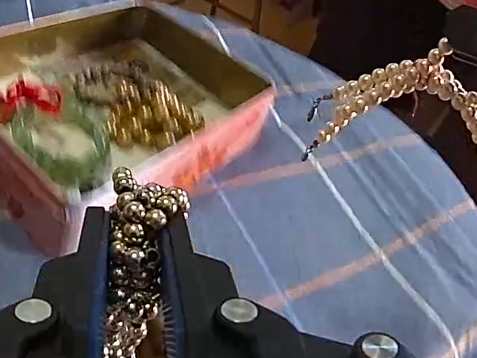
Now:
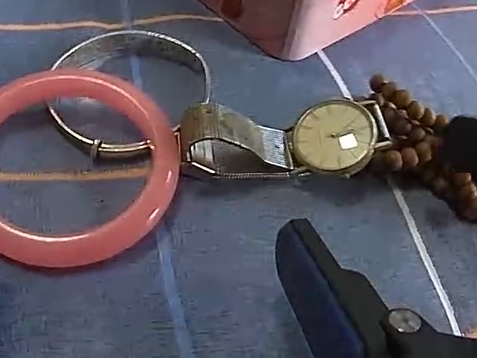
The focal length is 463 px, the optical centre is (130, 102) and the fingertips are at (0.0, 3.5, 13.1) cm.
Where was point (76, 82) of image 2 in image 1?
out of view
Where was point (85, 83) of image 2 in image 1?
out of view
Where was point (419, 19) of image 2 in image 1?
[212, 196]
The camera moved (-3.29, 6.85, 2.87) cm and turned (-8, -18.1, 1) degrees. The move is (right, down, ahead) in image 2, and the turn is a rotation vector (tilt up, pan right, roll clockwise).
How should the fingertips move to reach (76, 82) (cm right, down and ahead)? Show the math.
In image 1: out of view, so can't triangulate
Depth: about 17.6 cm
Right of the camera = (x - centre x) * depth / focal length = (76 - 130) * 17.6 / 463 = -2.1 cm
Down from the camera = (y - centre y) * depth / focal length = (82 - 102) * 17.6 / 463 = -0.8 cm
From the fingertips = (right, down, depth) - fingertips = (-2.1, -0.8, 17.6) - (0.0, 3.5, 13.1) = (-2.1, -4.3, 4.5) cm
Between the fingers? no
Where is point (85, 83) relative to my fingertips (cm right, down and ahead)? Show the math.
In image 1: out of view, so can't triangulate
Depth: about 17.5 cm
Right of the camera = (x - centre x) * depth / focal length = (85 - 130) * 17.5 / 463 = -1.7 cm
Down from the camera = (y - centre y) * depth / focal length = (83 - 102) * 17.5 / 463 = -0.7 cm
From the fingertips = (right, down, depth) - fingertips = (-1.7, -0.7, 17.5) - (0.0, 3.5, 13.1) = (-1.7, -4.2, 4.4) cm
Between the fingers? no
